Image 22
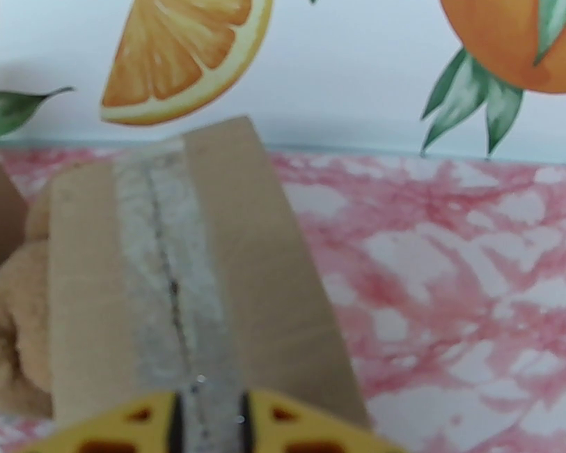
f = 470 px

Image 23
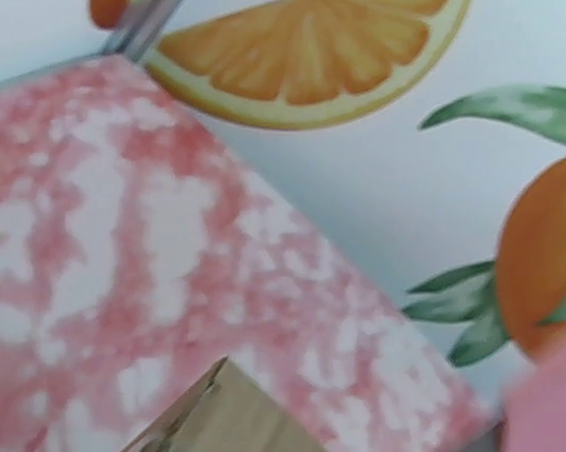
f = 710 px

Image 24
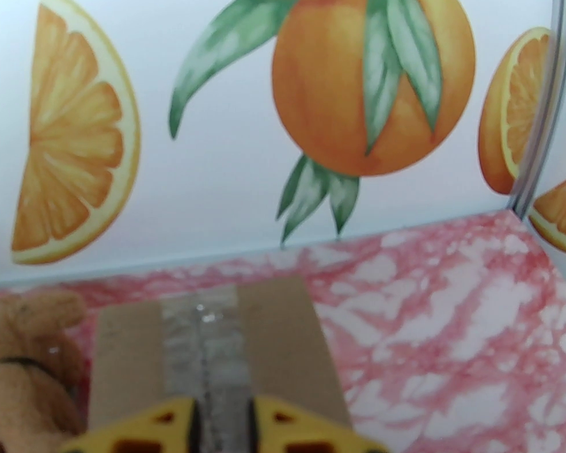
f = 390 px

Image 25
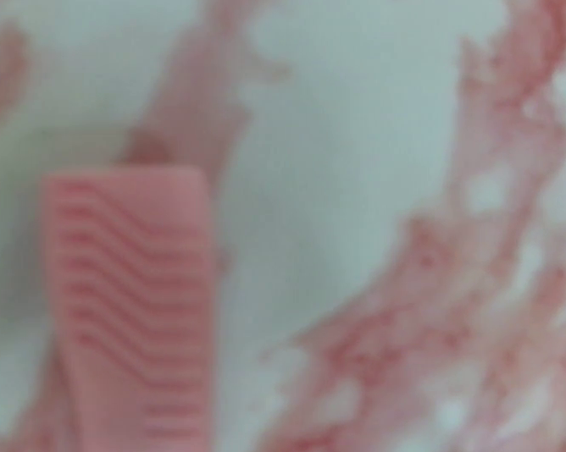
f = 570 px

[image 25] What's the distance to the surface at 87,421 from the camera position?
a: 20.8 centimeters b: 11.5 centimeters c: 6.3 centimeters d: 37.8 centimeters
b: 11.5 centimeters
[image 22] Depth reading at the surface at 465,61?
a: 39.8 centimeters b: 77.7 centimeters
a: 39.8 centimeters
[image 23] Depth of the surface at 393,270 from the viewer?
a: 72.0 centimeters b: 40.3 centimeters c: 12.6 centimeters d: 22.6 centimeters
a: 72.0 centimeters
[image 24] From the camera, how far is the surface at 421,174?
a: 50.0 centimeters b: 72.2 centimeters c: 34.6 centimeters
a: 50.0 centimeters
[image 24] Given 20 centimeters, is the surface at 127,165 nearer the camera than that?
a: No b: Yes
a: No
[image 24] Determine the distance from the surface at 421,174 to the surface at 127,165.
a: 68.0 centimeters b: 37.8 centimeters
b: 37.8 centimeters
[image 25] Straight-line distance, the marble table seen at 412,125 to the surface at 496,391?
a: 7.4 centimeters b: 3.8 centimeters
a: 7.4 centimeters
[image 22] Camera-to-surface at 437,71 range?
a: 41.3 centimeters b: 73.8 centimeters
a: 41.3 centimeters
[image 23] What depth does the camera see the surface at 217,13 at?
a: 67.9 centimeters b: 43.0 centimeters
a: 67.9 centimeters
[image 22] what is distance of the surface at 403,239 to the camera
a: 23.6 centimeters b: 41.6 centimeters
b: 41.6 centimeters
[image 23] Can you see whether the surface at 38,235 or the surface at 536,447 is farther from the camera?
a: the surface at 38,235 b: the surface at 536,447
a: the surface at 38,235
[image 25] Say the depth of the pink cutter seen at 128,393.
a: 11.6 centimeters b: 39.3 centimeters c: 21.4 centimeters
a: 11.6 centimeters
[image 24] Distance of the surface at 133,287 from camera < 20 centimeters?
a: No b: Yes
a: No
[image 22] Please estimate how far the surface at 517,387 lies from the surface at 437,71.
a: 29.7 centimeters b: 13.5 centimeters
a: 29.7 centimeters
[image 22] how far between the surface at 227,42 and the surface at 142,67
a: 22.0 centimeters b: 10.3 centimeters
b: 10.3 centimeters
